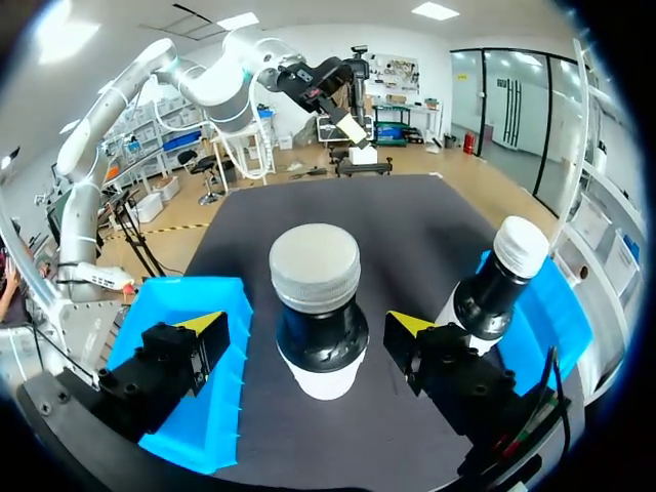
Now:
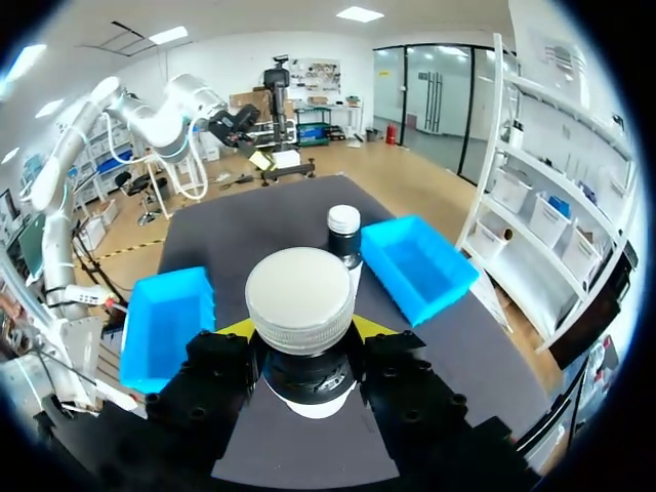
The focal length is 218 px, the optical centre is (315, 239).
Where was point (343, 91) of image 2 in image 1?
[422, 92]
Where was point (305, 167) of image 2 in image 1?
[382, 166]
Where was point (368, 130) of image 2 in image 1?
[446, 136]
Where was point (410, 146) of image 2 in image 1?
[487, 158]
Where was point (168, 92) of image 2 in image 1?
[226, 45]
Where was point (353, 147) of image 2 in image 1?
[431, 152]
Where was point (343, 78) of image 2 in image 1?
[422, 78]
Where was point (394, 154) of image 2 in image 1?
[471, 164]
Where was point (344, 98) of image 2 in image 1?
[423, 100]
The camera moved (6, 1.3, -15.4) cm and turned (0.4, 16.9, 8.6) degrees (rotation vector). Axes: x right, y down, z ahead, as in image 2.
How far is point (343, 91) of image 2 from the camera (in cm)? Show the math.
Same point in image 1: (422, 92)
Lens distortion: too large to triangulate
Estimated depth ≈ 404.1 cm
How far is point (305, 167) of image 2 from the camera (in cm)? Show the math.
Same point in image 1: (382, 166)
Lens distortion: small
Without the rotation = (382, 166) rotated by (-0.4, -16.9, -8.6) degrees = (305, 166)
Parallax in y = 166 − 167 = -1 px, too small to triangulate
Estimated depth ≈ 257.2 cm
